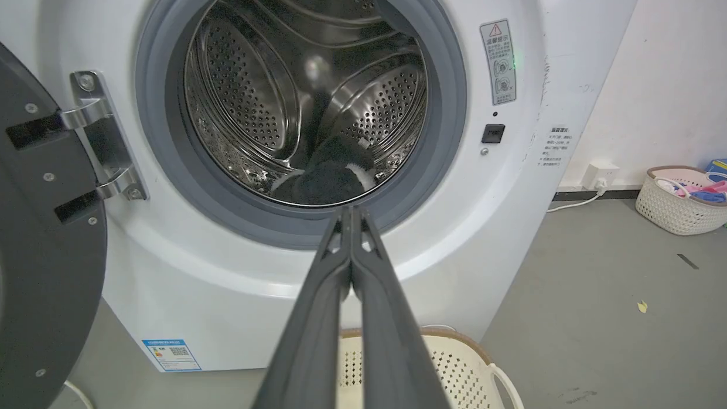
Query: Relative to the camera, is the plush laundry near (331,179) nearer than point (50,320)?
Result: no
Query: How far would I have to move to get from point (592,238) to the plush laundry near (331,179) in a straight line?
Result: 902 mm
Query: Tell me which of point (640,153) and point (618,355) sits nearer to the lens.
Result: point (618,355)
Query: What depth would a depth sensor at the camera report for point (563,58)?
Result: 263 mm
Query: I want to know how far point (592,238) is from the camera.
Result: 919 mm
